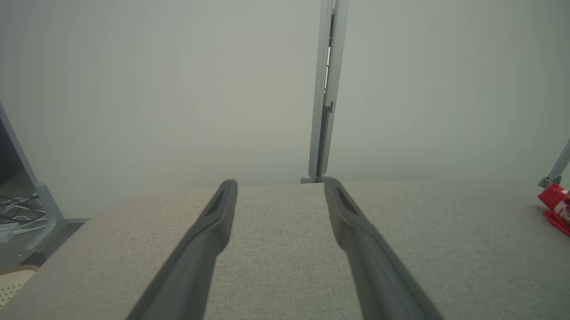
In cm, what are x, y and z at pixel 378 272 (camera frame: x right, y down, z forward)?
(2.7, 3.0, 6.2)

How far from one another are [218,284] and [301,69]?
601mm

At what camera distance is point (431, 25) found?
2.059 ft

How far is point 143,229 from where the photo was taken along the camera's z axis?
35.7cm

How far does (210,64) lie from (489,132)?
996mm

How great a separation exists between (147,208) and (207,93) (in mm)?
393

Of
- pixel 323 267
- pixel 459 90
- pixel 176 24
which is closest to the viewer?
pixel 323 267

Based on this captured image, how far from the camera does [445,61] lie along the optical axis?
2.199ft

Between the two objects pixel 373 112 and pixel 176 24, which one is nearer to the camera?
pixel 176 24

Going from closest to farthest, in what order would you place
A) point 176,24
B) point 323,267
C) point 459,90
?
point 323,267 → point 176,24 → point 459,90

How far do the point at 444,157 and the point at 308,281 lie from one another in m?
0.82

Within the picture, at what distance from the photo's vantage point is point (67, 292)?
0.822ft

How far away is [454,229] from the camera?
1.182 ft

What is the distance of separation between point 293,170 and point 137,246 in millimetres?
550

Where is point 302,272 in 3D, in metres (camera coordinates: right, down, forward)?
(0.021, 0.136, 0.281)

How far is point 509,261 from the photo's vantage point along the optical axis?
298 mm

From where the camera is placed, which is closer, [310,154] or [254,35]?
[254,35]

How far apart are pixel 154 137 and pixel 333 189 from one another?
764 mm

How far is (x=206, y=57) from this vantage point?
61.8 cm

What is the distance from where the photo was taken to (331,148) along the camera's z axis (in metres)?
0.79

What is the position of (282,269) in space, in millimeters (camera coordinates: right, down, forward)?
(-4, 134, 285)

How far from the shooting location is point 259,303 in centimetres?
24.4
